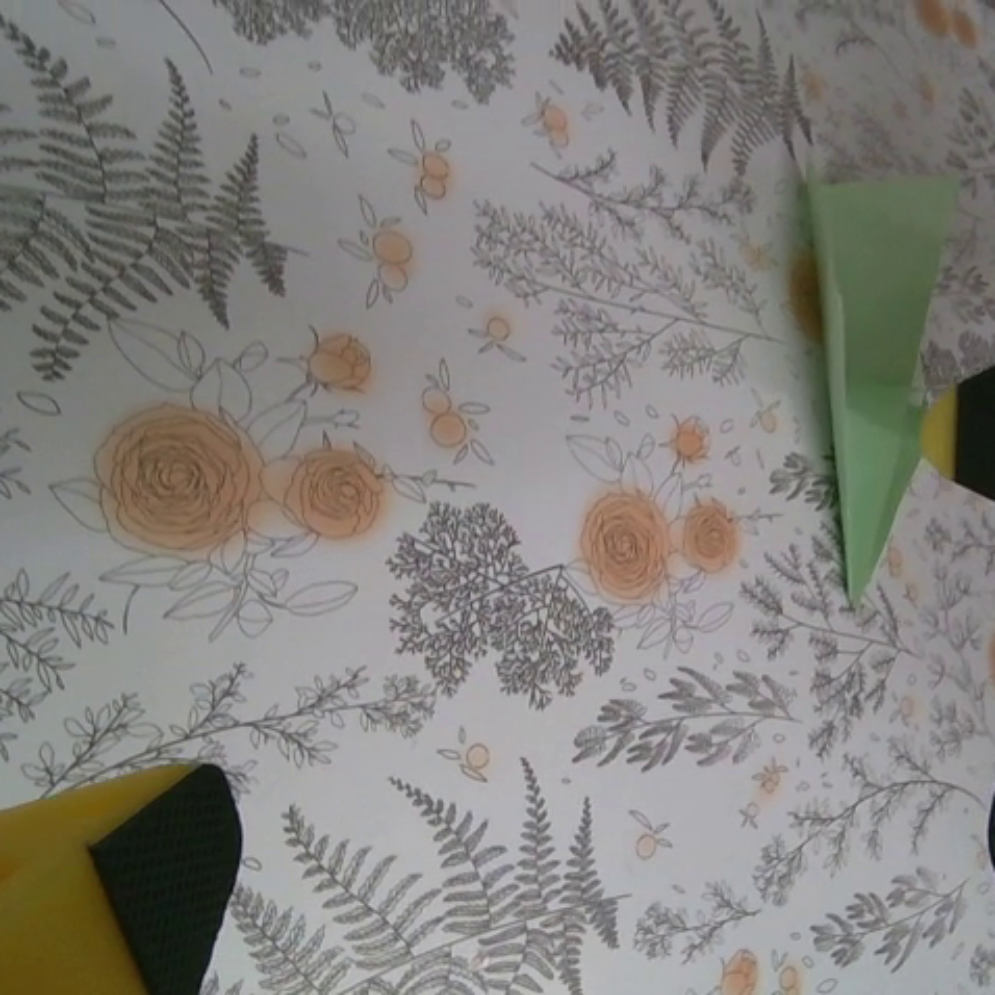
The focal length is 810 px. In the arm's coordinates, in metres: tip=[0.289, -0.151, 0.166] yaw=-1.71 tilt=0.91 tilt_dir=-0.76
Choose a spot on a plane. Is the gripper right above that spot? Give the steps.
Plane: pixel (875, 313)
Spot straight below the gripper: (267, 747)
Offset right in the picture ~ 0.243 m
Offset up in the picture ~ 0.182 m
Picture right, in the arm's axes = (cos(yaw), sin(yaw)) = (cos(-1.71), sin(-1.71)) = (-0.139, -0.990)
Picture up, in the arm's axes = (-sin(yaw), cos(yaw)) = (0.990, -0.139)
Move = offset right * picture right + offset up * picture up = 0.243 * (-0.139, -0.990) + 0.182 * (0.990, -0.139) = (0.146, -0.266) m
Goal = tip + move = (0.289, -0.151) + (0.146, -0.266) = (0.435, -0.417) m
Distance to move = sqrt(0.146**2 + (-0.266)**2) = 0.303 m
Lined up (within 0.02 m)? 0.303 >= 0.02, so no
